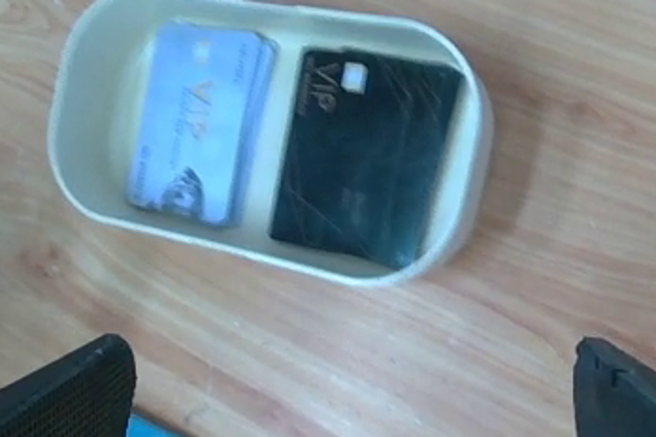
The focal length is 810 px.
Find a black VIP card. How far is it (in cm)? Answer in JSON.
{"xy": [372, 106], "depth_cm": 34.3}
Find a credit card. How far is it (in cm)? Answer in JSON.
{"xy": [212, 66], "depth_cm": 36.7}
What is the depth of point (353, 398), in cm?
35.5
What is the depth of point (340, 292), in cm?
35.8
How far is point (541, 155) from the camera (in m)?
0.33
